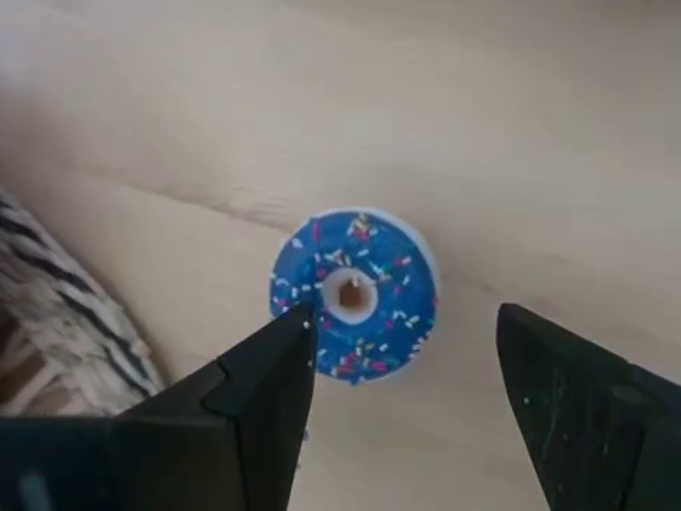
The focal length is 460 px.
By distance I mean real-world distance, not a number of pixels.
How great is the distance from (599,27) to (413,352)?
0.108 metres

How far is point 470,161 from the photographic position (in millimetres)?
137

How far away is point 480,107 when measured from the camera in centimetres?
13.6

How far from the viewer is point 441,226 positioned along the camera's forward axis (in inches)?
5.43

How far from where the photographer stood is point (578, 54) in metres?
0.131

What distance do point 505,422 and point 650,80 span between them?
0.353ft

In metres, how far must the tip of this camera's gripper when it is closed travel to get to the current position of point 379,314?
0.019

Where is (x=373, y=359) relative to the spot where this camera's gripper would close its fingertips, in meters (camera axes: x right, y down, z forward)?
(-0.008, 0.010, 0.018)

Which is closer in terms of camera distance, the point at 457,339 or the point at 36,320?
the point at 457,339

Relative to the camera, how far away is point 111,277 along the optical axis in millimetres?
163

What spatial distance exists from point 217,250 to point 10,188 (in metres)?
0.083

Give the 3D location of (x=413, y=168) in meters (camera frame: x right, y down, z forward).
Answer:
(0.023, -0.027, 0.140)

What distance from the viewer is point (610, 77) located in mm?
129

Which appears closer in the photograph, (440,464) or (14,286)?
(440,464)

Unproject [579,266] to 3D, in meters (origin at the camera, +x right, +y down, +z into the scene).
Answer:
(0.069, 0.003, 0.129)

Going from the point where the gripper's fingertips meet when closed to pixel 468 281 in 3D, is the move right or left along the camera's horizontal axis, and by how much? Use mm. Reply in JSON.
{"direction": "right", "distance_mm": 21}

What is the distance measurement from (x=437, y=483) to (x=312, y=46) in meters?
0.141

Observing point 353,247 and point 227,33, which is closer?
point 353,247

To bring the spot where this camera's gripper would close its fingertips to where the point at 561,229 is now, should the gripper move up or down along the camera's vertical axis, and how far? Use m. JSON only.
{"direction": "up", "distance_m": 0.026}

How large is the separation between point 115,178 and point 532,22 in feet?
0.472

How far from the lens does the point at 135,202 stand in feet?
0.529

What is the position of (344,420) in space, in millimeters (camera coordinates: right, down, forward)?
(1, 51, 143)

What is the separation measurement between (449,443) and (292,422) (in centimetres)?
6.9

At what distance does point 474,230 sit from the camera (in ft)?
0.446

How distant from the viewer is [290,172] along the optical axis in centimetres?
14.9
